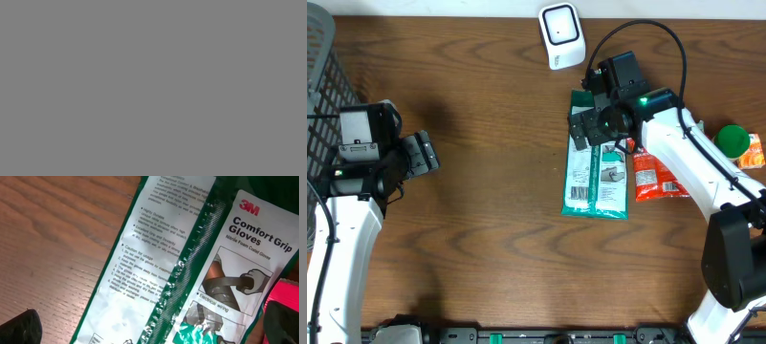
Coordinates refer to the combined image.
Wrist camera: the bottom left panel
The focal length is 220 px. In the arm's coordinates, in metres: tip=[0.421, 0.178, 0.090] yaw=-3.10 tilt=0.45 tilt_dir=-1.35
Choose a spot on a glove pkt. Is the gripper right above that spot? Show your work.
Glove pkt: at (203, 259)
Where the gripper would land: (156, 289)
Gap right in the picture ≈ 0.036 m
Gap up in the picture ≈ 0.025 m
Picture right, in the arm's axes = (cos(yaw), sin(yaw)) = (cos(-3.10), sin(-3.10)) = (-0.999, -0.042)
Picture up, in the arm's axes = (-sin(yaw), cos(yaw)) = (0.042, -0.999)
Move = gap right × picture right + gap up × picture up = 0.036 × (-0.999, -0.042) + 0.025 × (0.042, -0.999) = (-0.035, -0.026) m
Target = tip + move = (0.421, 0.178) + (-0.035, -0.026) = (0.386, 0.152) m
Length of the move = √((-0.035)² + (-0.026)²) = 0.044 m
Lined up (within 0.02 m)? 0.044 ≥ 0.02, so no
